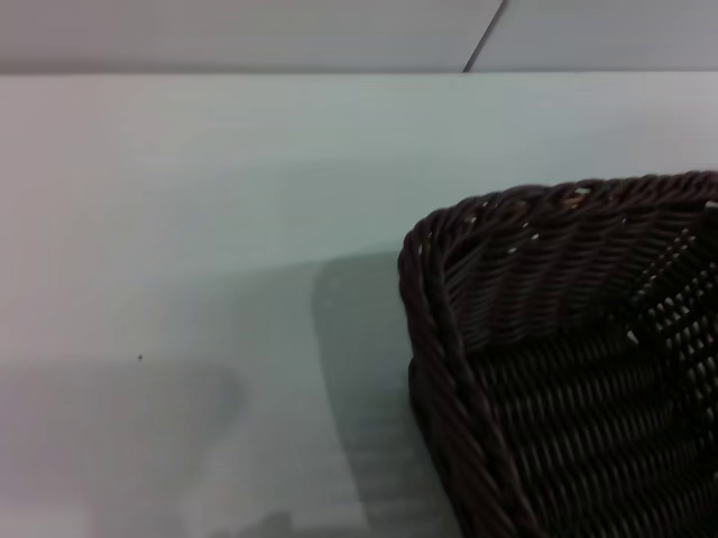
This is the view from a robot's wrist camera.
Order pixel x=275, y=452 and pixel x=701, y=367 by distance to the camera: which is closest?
Pixel x=275, y=452
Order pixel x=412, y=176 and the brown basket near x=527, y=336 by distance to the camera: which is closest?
The brown basket near x=527, y=336
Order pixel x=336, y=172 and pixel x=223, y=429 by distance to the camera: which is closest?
Pixel x=223, y=429
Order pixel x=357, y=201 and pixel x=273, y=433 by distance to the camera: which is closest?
Pixel x=273, y=433
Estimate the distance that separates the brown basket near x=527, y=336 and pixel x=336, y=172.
178 mm
